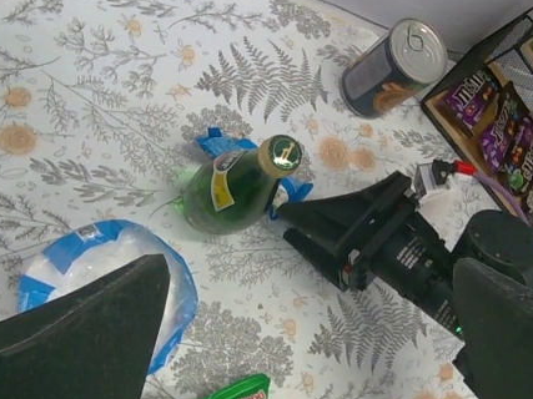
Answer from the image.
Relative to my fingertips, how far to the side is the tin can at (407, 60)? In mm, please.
right: 96 mm
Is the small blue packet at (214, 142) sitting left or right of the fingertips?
left
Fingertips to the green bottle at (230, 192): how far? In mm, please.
237 mm
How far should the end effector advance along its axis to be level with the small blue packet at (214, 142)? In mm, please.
268 mm
